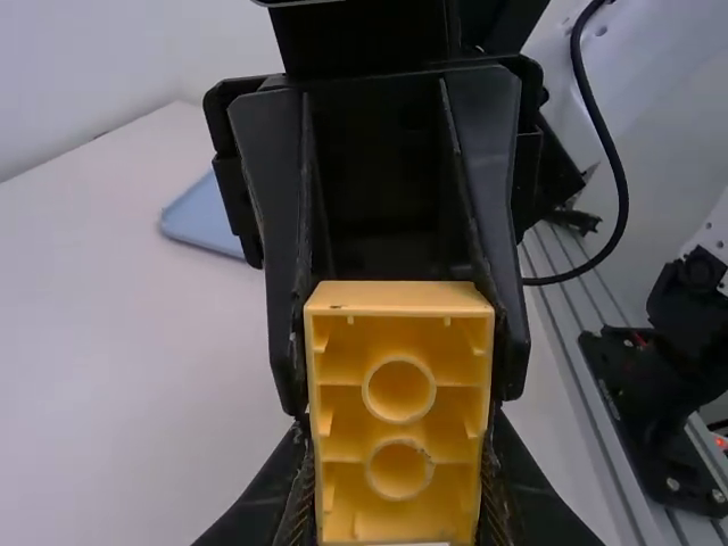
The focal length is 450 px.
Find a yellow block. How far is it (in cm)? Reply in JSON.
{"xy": [400, 349], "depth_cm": 7.6}
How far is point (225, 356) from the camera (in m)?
0.388
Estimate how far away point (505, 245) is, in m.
0.082
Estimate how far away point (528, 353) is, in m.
0.074
